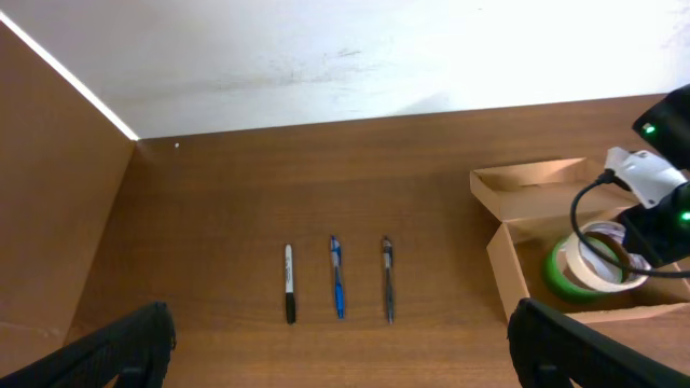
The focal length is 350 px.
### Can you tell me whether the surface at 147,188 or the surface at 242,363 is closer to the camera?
the surface at 242,363

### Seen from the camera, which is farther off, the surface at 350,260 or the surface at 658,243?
the surface at 350,260

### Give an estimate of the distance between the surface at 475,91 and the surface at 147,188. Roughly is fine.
71 centimetres

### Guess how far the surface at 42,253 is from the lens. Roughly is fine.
58 centimetres

